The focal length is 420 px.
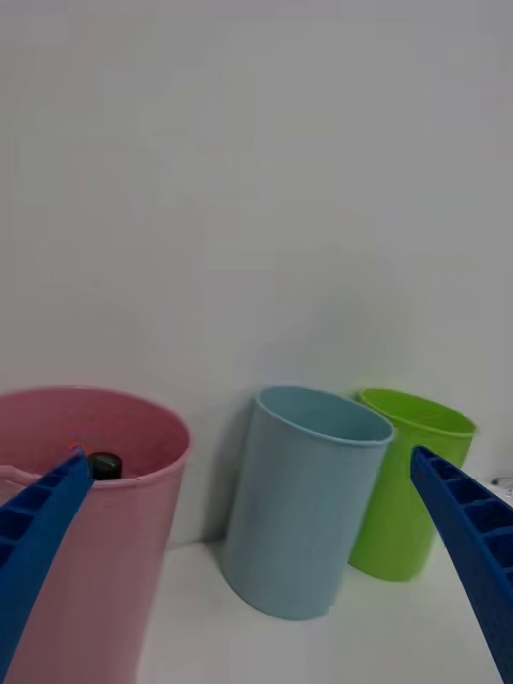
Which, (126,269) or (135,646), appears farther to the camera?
(126,269)

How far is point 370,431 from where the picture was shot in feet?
1.671

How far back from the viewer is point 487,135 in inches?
23.87

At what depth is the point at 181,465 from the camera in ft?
0.993

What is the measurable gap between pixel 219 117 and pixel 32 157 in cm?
17.8

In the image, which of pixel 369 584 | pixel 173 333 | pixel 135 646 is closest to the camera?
pixel 135 646

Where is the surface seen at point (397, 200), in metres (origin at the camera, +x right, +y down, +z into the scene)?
(0.188, -0.191, 0.554)

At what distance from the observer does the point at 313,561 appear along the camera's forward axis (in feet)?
1.466

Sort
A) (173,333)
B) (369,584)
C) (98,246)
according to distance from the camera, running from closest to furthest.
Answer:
(98,246) < (173,333) < (369,584)

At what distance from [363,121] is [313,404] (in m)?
0.352

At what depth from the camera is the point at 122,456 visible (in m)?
0.409

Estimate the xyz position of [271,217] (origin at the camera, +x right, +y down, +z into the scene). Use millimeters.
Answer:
(19, -142, 471)

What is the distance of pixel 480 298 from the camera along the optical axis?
0.713m

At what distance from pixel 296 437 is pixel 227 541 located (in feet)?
0.600

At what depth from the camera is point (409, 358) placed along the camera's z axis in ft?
2.177

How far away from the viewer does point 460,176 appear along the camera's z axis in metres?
0.599

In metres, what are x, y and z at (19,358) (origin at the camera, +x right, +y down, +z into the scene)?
(-0.219, 0.013, 0.389)

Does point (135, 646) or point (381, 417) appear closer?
point (135, 646)

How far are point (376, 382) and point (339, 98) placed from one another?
1.266 ft

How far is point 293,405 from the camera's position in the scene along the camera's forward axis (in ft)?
1.787

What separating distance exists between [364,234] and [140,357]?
322mm

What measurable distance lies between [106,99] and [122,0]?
78mm

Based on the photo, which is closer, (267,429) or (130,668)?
(130,668)
